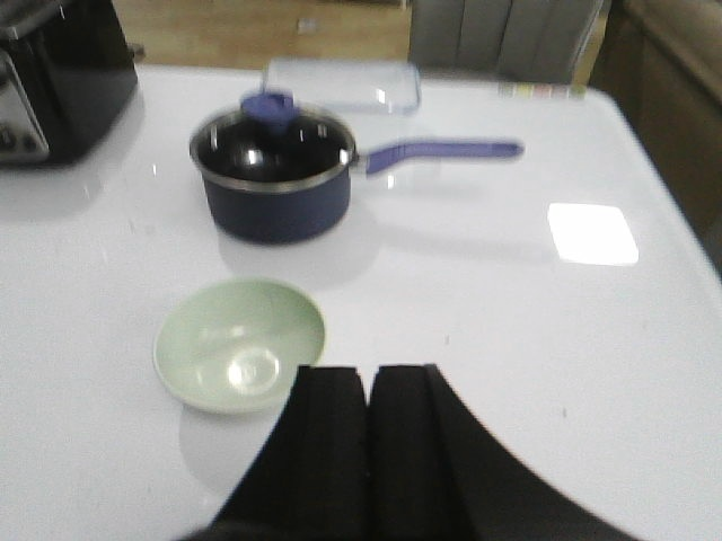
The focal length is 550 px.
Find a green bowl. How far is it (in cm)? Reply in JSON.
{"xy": [234, 343], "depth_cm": 50.6}
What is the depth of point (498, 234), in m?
0.623
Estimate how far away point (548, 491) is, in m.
0.078
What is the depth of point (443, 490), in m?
0.083
